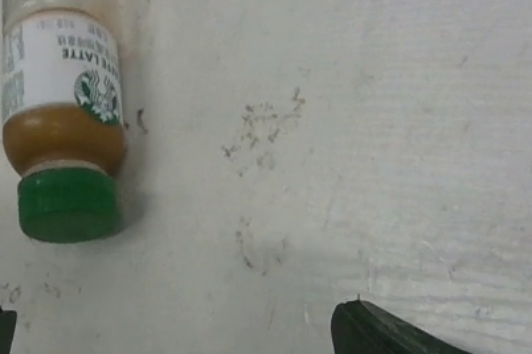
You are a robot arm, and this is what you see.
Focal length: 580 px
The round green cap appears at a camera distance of twenty-two centimetres.
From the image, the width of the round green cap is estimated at four centimetres.
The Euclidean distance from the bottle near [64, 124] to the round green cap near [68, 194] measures three centimetres.
